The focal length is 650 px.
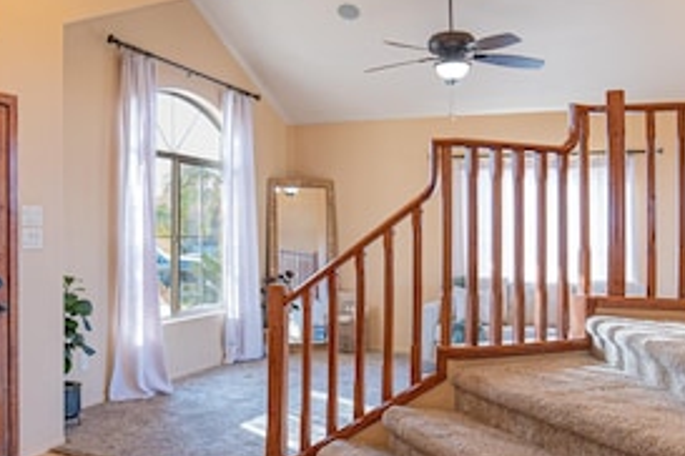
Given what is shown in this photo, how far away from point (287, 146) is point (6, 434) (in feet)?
15.8

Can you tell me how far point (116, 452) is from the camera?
3.69 m

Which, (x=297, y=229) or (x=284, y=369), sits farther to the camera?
(x=297, y=229)

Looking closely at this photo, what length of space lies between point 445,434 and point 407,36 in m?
4.04

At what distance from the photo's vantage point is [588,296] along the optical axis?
133 inches

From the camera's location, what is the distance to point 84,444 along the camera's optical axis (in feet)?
12.5

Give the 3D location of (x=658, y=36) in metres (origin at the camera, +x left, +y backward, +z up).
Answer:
(-2.55, -5.43, 1.57)

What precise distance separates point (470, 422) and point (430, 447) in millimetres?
300

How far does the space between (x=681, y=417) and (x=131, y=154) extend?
4.01 meters

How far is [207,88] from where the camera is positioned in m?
5.99

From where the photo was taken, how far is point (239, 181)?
6299mm

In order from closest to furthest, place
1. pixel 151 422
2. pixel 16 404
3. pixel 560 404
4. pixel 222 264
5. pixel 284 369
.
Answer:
pixel 560 404 → pixel 284 369 → pixel 16 404 → pixel 151 422 → pixel 222 264

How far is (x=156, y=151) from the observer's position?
5368 mm

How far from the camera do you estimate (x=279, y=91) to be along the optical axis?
7080 mm

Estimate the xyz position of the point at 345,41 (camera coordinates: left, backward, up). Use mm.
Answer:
(2, -5976, 1739)

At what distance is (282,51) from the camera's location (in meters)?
6.30

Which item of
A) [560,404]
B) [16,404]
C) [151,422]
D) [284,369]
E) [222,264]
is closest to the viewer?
[560,404]

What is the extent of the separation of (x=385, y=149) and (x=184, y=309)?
2.95 metres

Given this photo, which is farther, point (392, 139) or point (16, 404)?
point (392, 139)

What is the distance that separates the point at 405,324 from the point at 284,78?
3.01 metres

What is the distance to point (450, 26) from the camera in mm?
5277

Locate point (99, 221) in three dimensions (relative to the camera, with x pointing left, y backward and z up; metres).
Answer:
(1.86, -4.77, 0.05)
